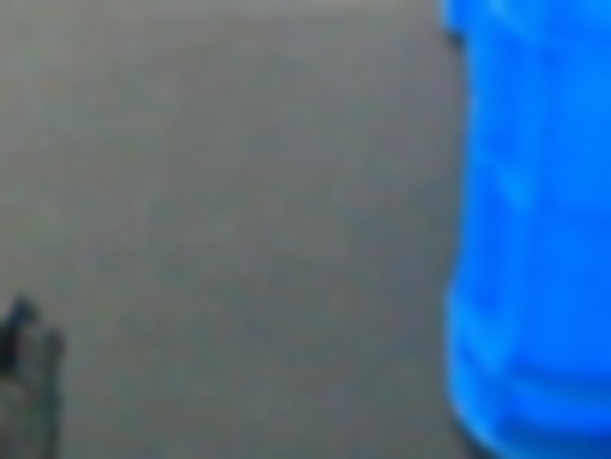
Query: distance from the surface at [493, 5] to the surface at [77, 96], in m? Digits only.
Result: 0.285
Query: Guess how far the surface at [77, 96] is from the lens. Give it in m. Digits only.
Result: 0.451
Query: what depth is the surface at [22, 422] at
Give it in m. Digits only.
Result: 0.093
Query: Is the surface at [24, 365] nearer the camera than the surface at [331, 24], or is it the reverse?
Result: surface at [24, 365]
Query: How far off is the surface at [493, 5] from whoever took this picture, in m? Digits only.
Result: 0.208
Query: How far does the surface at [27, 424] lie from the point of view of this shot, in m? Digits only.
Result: 0.093
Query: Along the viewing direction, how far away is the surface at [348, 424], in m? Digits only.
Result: 0.301
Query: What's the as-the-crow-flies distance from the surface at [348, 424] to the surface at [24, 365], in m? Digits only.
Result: 0.215
